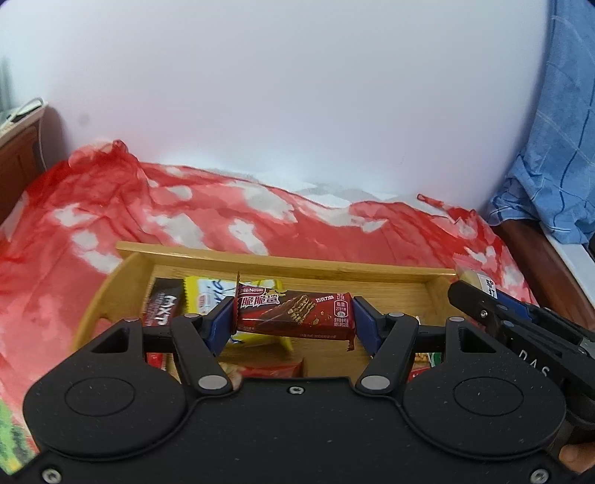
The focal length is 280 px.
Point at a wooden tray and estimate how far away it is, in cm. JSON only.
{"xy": [282, 260], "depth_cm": 26.6}
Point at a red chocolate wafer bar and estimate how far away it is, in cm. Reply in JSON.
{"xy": [293, 314], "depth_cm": 12.8}
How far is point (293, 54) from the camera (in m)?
0.35
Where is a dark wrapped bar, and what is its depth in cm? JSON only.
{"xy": [163, 303], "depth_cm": 20.8}
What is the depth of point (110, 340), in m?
0.07
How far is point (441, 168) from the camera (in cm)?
48.6
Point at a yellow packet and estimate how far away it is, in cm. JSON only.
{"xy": [208, 294], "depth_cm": 21.8}
